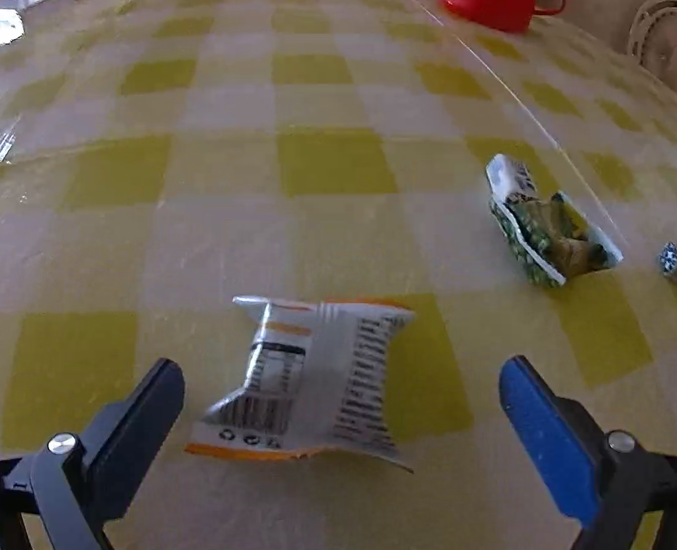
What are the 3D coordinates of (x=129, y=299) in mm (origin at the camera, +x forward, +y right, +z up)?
(130, -79, -10)

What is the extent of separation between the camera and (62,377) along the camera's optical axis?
0.354ft

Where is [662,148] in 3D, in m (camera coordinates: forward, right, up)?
(0.295, 0.359, 0.134)

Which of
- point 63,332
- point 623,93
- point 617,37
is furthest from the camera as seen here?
point 617,37

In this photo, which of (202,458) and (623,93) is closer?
(202,458)

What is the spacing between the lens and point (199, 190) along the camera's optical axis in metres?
0.166

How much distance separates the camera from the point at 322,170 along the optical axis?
0.605ft

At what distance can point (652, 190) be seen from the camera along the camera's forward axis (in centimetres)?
23.6

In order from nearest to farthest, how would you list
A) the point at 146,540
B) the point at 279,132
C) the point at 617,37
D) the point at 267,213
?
the point at 146,540 < the point at 267,213 < the point at 279,132 < the point at 617,37

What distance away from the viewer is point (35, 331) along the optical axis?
0.376 ft

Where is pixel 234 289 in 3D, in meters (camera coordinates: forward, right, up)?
(0.140, -0.039, -0.005)

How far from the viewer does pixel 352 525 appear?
98 millimetres

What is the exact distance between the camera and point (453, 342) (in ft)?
0.455

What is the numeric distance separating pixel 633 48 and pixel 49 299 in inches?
57.58

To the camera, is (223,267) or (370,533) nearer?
(370,533)

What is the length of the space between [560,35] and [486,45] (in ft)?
0.957

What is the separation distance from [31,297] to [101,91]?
171mm

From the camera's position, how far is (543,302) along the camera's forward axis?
6.08 inches

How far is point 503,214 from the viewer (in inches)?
6.44

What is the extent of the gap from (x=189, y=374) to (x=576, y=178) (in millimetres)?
253

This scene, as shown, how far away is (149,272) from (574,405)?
0.149m

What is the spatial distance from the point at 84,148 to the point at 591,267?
0.902 ft

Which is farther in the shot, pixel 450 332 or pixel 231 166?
pixel 231 166
